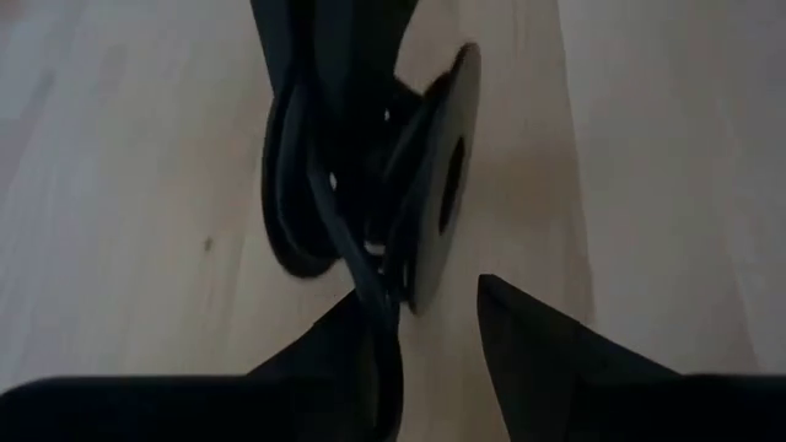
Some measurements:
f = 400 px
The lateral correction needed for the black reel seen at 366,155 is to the left.
